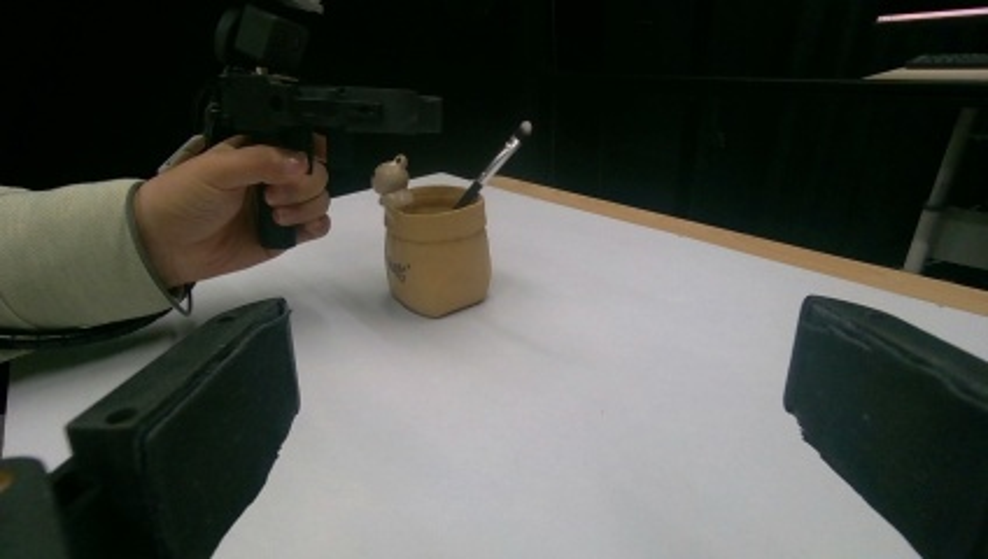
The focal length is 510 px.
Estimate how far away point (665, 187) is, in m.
1.584
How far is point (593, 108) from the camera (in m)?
1.469
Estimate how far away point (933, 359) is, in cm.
6.4
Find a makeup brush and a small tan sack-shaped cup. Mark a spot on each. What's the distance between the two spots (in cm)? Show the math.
Makeup brush: at (464, 199), depth ≈ 36.5 cm
Small tan sack-shaped cup: at (436, 250), depth ≈ 33.9 cm
Offset across the image ≈ 4.2 cm
Depth offset = 36.5 − 33.9 = 2.6 cm
Total distance = √(offset across the image² + depth offset²) = √(4.2² + 2.6²) = 4.9 cm
